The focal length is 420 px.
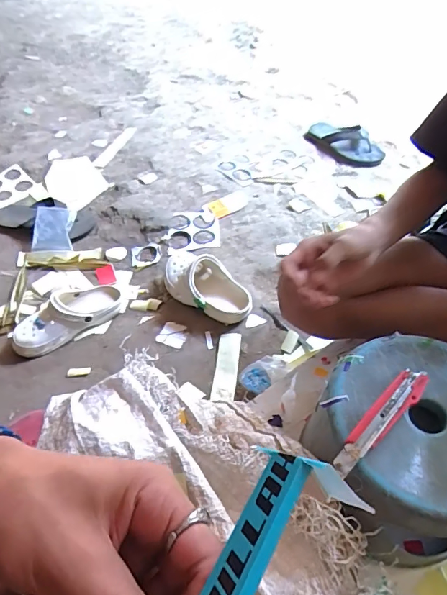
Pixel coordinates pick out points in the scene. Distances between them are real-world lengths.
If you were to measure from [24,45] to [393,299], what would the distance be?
1710 millimetres

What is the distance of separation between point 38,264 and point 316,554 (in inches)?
36.45

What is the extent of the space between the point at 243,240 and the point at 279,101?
2.416ft

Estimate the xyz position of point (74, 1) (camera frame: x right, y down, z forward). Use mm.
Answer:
(-653, -1298, 2009)

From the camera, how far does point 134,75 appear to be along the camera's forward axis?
169.1 centimetres

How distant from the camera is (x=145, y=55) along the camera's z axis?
1747 mm

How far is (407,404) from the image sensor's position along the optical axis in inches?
17.97

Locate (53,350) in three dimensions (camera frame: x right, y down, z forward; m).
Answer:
(-0.356, 0.113, 0.896)

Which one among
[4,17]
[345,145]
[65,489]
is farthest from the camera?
[4,17]

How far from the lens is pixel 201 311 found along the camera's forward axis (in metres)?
0.900

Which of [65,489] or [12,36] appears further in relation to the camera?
[12,36]

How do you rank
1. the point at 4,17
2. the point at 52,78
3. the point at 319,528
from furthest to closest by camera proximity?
the point at 4,17, the point at 52,78, the point at 319,528

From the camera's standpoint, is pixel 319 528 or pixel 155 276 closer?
pixel 319 528

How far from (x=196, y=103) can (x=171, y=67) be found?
32.1 cm

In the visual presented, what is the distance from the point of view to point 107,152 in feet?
4.306

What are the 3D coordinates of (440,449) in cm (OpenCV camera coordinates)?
(23.3, 16.3, 42.8)

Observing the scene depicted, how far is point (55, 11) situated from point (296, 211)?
159.6 cm

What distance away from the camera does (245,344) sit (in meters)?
0.851

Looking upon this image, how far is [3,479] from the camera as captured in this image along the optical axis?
0.580 feet

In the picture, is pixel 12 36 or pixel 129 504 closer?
pixel 129 504

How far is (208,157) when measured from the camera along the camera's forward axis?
1.304 meters

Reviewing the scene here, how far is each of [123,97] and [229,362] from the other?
1148mm

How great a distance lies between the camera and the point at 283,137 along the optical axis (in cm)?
137.4
